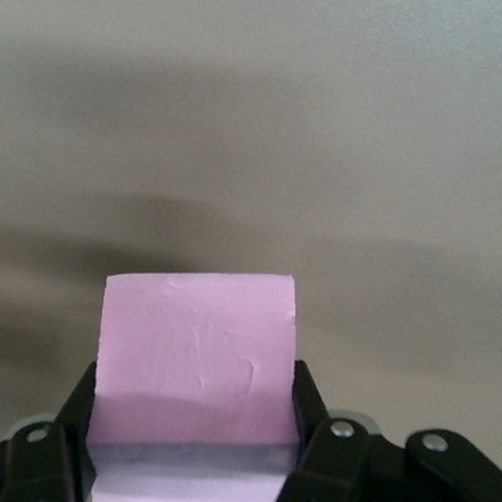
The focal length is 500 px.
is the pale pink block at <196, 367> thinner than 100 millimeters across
yes
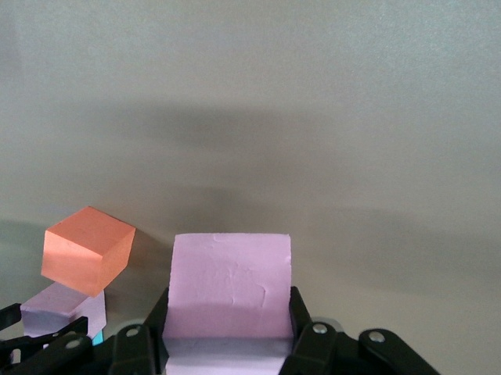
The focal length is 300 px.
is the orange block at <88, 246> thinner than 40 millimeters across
no
